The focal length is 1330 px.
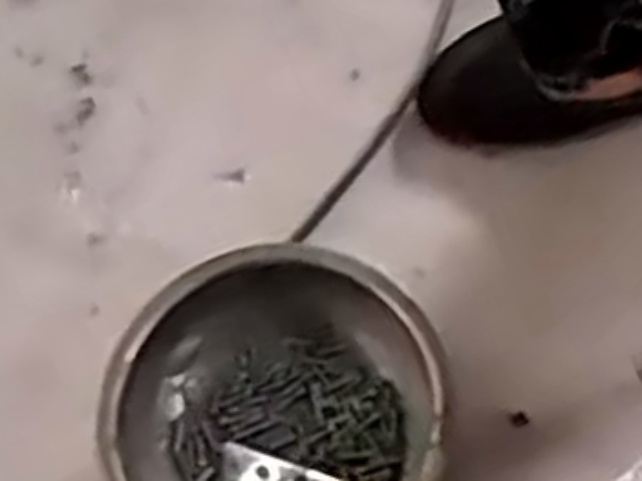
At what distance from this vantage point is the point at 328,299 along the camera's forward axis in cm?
75.4

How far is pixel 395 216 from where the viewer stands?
79.5cm

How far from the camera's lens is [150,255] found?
0.811 meters

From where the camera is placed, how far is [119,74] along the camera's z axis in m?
0.880

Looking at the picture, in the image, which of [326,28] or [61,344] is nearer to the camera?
[61,344]

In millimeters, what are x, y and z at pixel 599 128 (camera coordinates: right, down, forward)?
(170, -68, 806)

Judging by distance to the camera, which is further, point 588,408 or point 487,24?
point 487,24

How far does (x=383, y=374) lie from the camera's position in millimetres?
737

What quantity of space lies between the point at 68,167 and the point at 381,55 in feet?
0.701

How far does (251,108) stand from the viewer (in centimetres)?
86.1

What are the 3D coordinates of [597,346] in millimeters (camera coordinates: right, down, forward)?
(157, 60, 748)

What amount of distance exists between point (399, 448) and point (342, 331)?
0.076 meters

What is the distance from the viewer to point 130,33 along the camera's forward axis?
89.8cm

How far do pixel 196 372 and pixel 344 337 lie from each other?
3.41 inches

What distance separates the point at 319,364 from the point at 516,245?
142mm

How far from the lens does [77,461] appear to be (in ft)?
2.427

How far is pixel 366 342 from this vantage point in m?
0.743

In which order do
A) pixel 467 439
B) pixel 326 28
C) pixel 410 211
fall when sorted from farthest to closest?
pixel 326 28 > pixel 410 211 > pixel 467 439

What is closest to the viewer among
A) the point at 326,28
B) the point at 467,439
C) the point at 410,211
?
the point at 467,439

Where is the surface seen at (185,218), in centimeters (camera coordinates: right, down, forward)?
(-8.4, -1.4, 82.3)

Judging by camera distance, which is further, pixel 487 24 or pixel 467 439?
pixel 487 24

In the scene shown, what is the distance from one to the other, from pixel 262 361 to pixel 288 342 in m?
0.018

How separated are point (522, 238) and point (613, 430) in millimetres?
137
